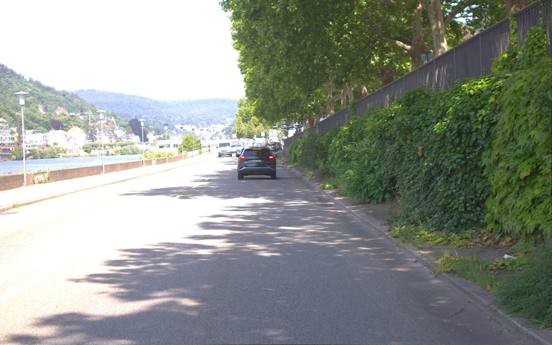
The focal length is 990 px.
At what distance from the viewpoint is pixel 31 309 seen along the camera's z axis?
8410 millimetres

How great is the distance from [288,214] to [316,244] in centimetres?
549

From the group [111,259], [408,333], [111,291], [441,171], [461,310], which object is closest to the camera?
[408,333]

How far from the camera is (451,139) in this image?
14.0 metres

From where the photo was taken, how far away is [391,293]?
9411mm

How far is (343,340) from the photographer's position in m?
7.07

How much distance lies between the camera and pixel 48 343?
6998 millimetres

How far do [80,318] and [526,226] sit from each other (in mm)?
6131

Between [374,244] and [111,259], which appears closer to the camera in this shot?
[111,259]

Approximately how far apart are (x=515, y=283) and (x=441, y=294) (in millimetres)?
1398

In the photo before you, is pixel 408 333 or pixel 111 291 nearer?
pixel 408 333

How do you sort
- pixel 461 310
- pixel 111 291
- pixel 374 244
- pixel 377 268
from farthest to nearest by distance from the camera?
1. pixel 374 244
2. pixel 377 268
3. pixel 111 291
4. pixel 461 310

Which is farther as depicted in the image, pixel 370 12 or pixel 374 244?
pixel 370 12

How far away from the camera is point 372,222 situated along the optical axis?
17.0 m

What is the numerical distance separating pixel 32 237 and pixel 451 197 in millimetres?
6471

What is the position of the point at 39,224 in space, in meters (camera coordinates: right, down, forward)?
(-4.25, 0.99, 17.87)

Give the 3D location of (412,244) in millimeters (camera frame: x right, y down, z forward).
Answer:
(1846, 1008, 13160)

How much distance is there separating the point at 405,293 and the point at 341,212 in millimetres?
10236

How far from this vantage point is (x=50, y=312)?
27.1 ft

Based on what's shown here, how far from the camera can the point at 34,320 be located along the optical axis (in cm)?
789

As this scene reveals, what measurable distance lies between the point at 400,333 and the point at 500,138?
5.92 meters

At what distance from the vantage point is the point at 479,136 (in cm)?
1324

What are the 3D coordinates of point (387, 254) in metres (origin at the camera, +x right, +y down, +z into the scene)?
(1.41, 1.05, 12.18)
